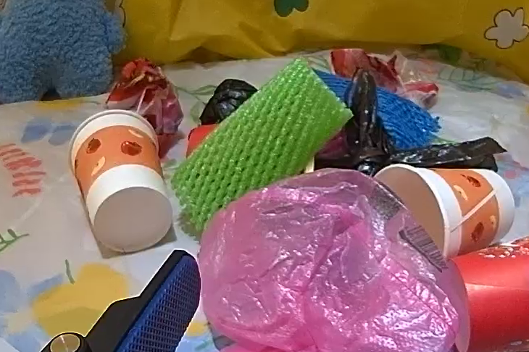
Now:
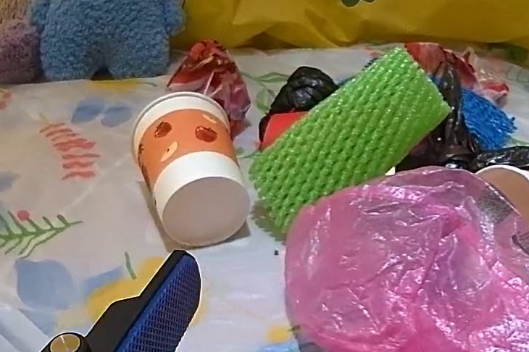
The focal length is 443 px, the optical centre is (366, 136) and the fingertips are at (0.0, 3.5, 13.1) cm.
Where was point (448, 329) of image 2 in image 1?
[334, 319]
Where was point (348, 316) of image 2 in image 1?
[244, 308]
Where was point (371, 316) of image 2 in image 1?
[264, 308]
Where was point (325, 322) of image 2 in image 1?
[226, 314]
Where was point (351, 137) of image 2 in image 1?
[256, 145]
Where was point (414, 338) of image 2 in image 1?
[303, 327]
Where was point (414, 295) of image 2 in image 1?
[304, 288]
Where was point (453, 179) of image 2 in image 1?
[347, 180]
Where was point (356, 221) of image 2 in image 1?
[254, 222]
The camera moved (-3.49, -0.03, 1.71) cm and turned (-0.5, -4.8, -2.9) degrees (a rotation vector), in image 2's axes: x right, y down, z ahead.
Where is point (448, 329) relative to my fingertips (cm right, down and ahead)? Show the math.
In image 1: (334, 319)
Lens distortion: too large to triangulate
Depth by eye ≈ 16.1 cm
Right of the camera ≈ 3.2 cm
Down from the camera ≈ 7.6 cm
From the fingertips = (right, down, depth) − fingertips = (3.2, 7.6, 16.1) − (0.0, 3.5, 13.1) = (3.2, 4.1, 3.0) cm
Is that point where the fingertips would close? no
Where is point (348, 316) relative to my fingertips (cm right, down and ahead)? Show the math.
In image 1: (244, 308)
Lens distortion: too large to triangulate
Depth by eye ≈ 16.7 cm
Right of the camera ≈ -0.7 cm
Down from the camera ≈ 7.2 cm
From the fingertips = (right, down, depth) − fingertips = (-0.7, 7.2, 16.7) − (0.0, 3.5, 13.1) = (-0.7, 3.7, 3.6) cm
Is that point where the fingertips would close? no
